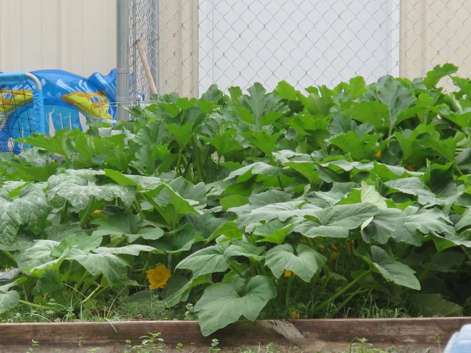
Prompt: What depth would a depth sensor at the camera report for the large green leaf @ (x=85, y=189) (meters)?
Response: 3.10m

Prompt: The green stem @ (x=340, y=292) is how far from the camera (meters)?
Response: 2.90m

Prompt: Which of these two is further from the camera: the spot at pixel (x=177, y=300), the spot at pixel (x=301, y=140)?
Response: the spot at pixel (x=301, y=140)

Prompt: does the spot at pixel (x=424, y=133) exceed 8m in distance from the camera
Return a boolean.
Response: false

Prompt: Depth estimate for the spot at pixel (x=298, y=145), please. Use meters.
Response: 3.58m

